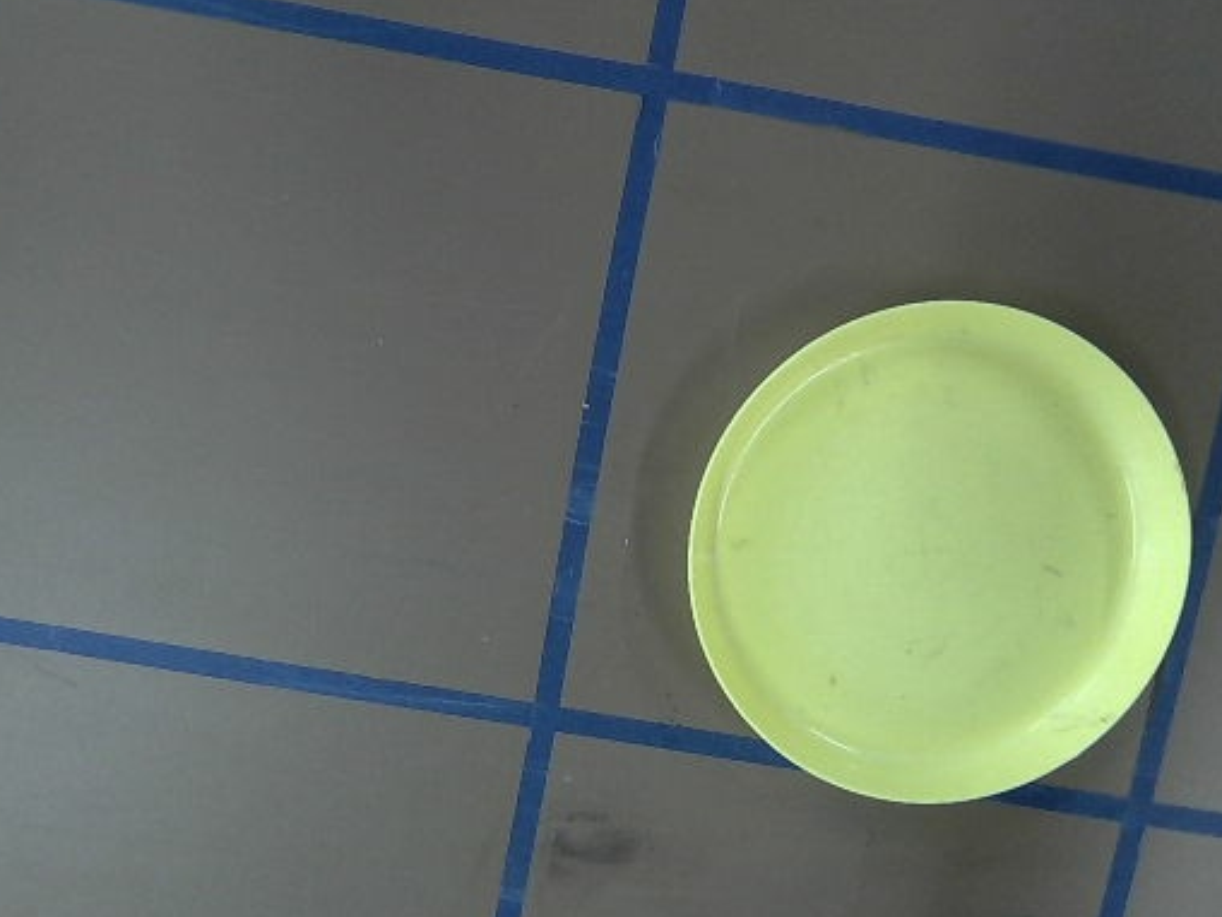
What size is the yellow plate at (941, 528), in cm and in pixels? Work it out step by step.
Real size ≈ 18.2 cm
Edge pixels: (758, 732), (1119, 372)
Size in pixels = √((1119 − 758)² + (732 − 372)²) = 510 px
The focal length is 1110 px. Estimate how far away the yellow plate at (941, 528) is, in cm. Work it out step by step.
Depth = focal length × real size / size in pixels = 1110 × 18.2 / 510 = 39.6 cm
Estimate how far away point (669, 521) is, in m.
0.41
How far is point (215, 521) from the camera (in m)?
0.41
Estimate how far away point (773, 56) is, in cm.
39.4
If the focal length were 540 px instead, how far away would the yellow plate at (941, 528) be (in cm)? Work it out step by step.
Depth = focal length × real size / size in pixels = 540 × 18.2 / 510 = 19.3 cm
